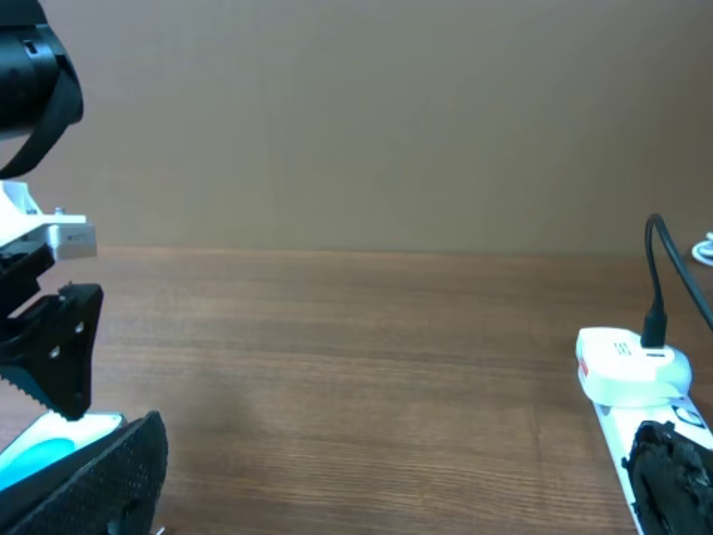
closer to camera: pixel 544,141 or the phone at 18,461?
The phone at 18,461, it seems.
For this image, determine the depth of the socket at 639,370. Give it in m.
It's about 0.313 meters away.
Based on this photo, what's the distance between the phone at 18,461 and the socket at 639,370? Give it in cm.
The distance is about 42.5 centimeters.
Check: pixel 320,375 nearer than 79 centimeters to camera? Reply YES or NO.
YES
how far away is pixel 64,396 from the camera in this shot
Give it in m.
Somewhere near 0.284 meters.
